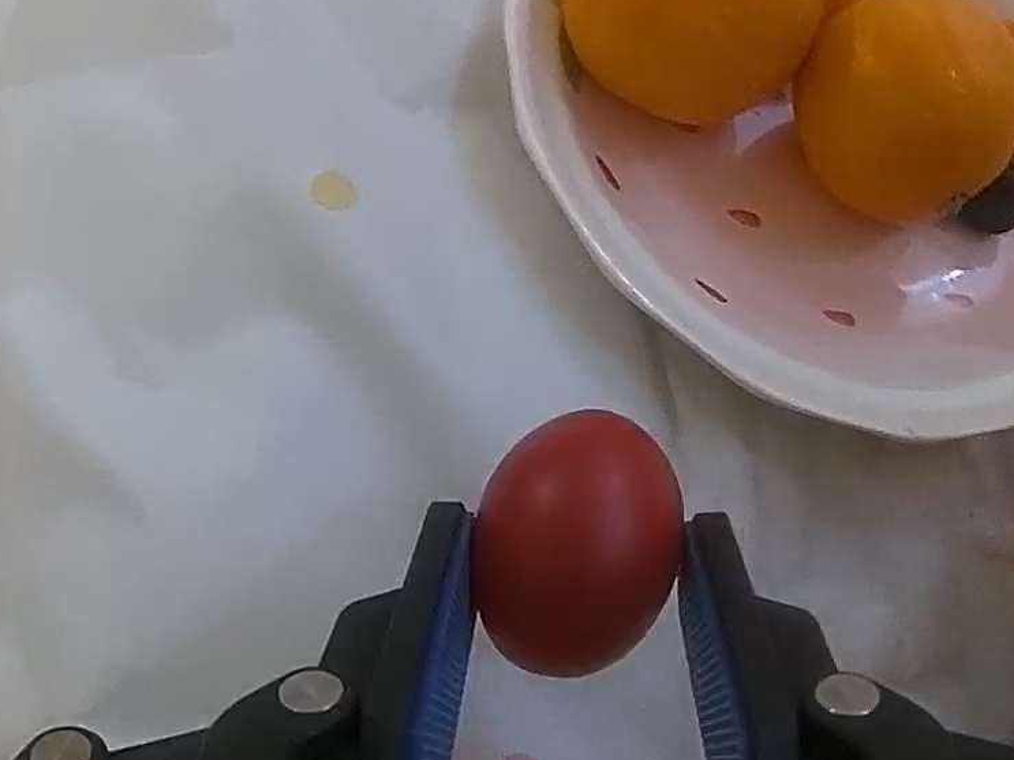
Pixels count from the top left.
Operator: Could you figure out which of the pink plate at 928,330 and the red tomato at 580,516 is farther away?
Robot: pink plate
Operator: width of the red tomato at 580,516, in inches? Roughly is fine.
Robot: 1
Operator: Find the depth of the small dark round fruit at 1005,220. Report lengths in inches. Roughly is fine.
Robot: 9
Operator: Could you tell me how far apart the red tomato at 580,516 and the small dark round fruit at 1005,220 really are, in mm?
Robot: 175
